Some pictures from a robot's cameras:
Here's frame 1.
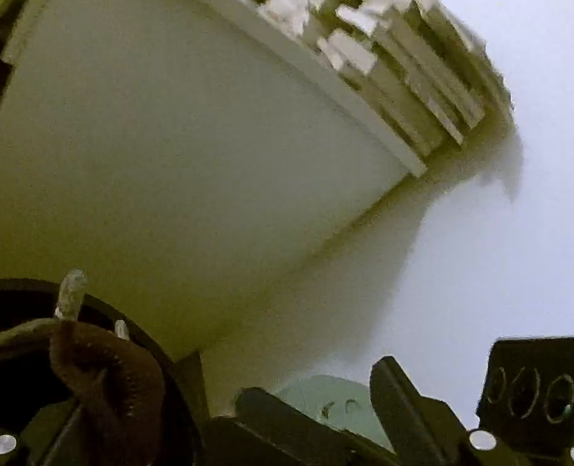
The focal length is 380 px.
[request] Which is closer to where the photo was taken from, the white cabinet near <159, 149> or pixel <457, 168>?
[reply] The white cabinet near <159, 149> is closer.
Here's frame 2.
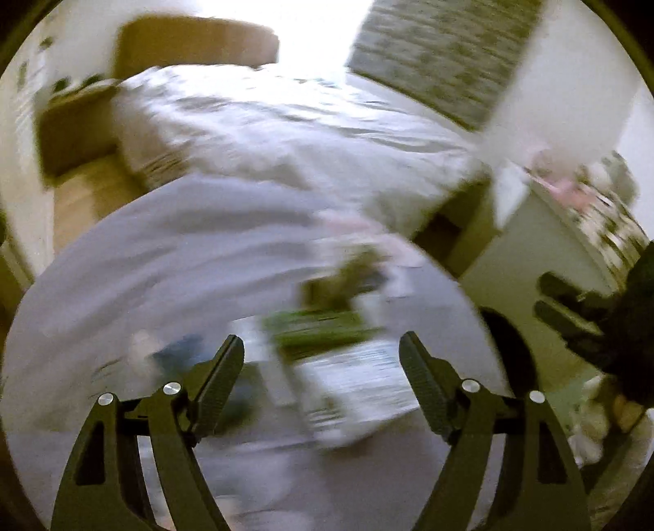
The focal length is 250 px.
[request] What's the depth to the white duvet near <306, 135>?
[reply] Roughly 694 mm.
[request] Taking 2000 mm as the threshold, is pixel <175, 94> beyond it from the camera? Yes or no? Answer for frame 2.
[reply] no
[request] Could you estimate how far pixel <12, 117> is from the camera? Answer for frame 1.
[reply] Somewhere near 341 mm.
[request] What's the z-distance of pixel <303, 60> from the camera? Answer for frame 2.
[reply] Around 1771 mm.
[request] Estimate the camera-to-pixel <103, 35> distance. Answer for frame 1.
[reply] About 319 mm from the camera.
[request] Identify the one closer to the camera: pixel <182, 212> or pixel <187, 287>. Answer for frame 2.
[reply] Pixel <187, 287> is closest.
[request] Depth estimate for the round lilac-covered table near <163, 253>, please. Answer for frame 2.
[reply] It's 221 mm away.
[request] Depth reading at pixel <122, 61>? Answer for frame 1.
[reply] Looks like 348 mm.
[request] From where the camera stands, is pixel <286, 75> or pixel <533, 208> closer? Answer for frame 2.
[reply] Closer: pixel <533, 208>
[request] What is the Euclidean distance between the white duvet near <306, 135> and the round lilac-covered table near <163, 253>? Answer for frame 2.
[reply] I'd say 633 mm.
